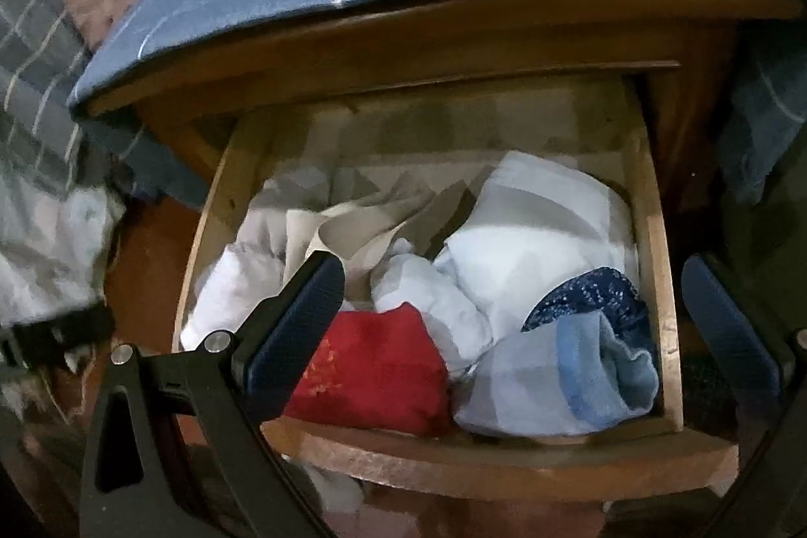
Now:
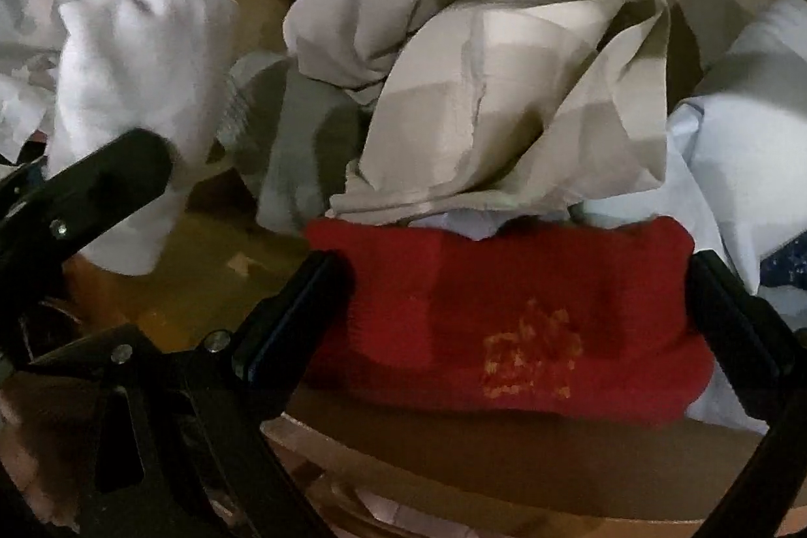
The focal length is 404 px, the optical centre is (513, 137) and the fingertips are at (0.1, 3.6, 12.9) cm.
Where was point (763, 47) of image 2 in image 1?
[486, 194]
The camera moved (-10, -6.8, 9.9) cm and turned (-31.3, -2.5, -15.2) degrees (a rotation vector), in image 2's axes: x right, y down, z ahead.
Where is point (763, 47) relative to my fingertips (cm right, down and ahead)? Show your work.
Same point in image 1: (486, 194)
Lens distortion: too large to triangulate
Estimated depth ≈ 13.7 cm
Right of the camera ≈ 10.1 cm
Down from the camera ≈ -3.6 cm
From the fingertips = (right, down, depth) − fingertips = (10.1, -3.6, 13.7) − (0.1, 3.6, 12.9) = (10.0, -7.2, 0.8) cm
Between the fingers? no
